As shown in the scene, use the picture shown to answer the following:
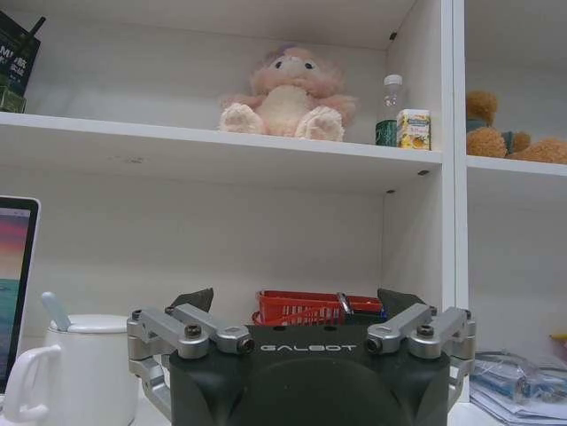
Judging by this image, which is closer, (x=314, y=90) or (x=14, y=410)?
(x=14, y=410)

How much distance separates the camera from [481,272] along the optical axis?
2.420 ft

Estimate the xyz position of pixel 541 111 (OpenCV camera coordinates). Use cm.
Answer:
(61.2, -24.4, 80.3)

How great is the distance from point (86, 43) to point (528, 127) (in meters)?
1.01

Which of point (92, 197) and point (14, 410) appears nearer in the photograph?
point (14, 410)

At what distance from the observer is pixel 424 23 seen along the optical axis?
0.60 metres

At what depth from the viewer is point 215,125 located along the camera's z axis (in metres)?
0.74

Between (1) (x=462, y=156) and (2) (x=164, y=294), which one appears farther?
(2) (x=164, y=294)

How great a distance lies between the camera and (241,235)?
2.329 feet

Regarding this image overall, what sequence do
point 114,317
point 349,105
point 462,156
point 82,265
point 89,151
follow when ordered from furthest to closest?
1. point 82,265
2. point 349,105
3. point 89,151
4. point 462,156
5. point 114,317

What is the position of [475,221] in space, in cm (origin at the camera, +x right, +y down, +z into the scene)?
(42.6, 1.2, 75.2)

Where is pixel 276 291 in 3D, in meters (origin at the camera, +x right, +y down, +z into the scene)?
(-0.005, 0.149, 0.685)

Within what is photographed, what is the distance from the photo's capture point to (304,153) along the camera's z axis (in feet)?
1.68

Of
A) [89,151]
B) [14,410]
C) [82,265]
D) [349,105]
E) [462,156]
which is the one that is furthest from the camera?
[82,265]

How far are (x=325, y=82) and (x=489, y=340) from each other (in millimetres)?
625

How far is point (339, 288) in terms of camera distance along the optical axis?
2.320 ft

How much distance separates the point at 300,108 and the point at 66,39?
551mm

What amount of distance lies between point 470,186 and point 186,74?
0.61 meters

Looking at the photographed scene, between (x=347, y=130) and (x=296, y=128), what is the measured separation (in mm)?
210

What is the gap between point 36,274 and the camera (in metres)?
0.67

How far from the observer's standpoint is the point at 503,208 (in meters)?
0.76

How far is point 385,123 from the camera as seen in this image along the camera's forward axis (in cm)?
61.3

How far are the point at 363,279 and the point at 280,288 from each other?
173 millimetres
